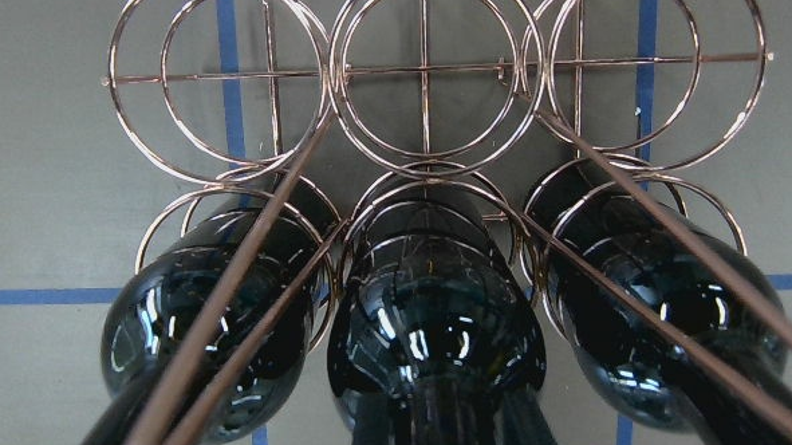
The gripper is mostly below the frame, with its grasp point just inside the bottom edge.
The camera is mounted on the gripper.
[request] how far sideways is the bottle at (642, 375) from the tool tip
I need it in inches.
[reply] Estimate: 2.8 in to the right.
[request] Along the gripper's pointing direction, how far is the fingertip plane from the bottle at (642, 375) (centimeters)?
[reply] About 4.9 cm, forward only.
